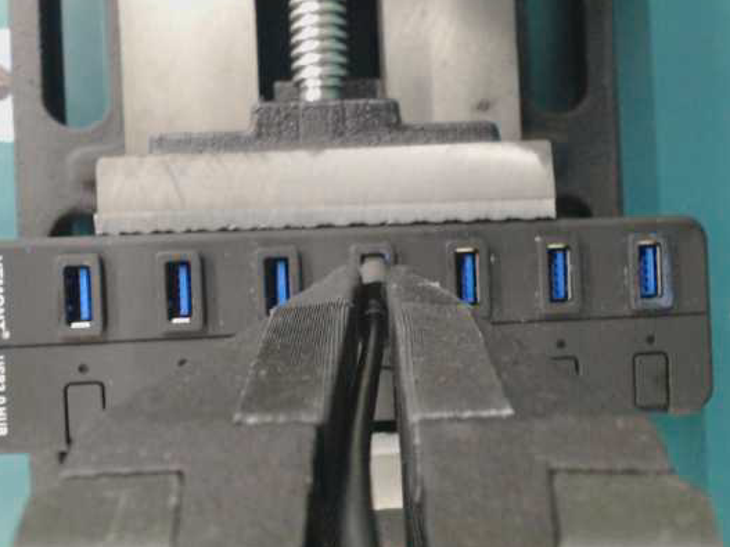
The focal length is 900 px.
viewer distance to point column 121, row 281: 7.7in
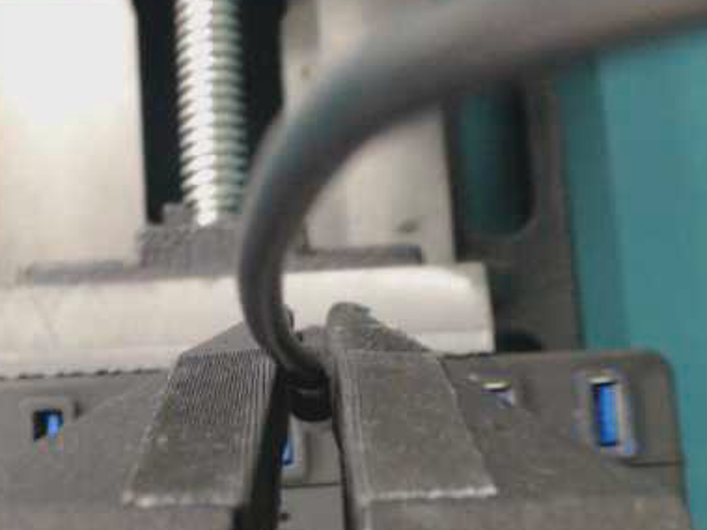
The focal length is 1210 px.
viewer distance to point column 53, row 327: 9.0in
